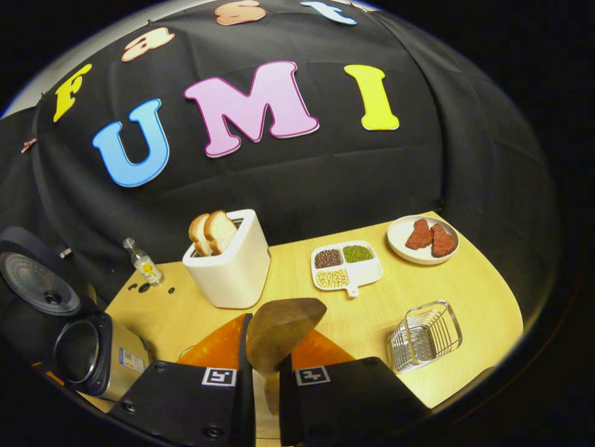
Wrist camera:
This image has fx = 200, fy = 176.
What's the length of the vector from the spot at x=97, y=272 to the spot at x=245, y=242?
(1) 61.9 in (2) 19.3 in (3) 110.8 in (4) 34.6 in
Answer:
4
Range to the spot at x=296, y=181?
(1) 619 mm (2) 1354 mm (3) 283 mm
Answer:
1
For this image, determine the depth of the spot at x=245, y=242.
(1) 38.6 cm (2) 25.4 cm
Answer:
1
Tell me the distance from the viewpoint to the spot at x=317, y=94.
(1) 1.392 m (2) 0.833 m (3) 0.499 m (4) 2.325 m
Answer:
3
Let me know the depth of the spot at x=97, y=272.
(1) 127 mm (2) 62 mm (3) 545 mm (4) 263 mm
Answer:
3
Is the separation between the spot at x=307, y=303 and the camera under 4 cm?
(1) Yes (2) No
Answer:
2
